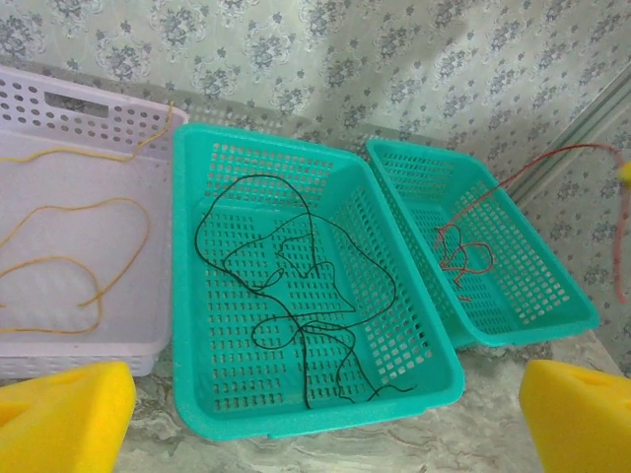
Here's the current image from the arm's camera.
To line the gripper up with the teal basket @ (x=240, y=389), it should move 3.3 inches left and 8.9 inches down.
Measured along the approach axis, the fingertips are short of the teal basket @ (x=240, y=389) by 8.2 inches.
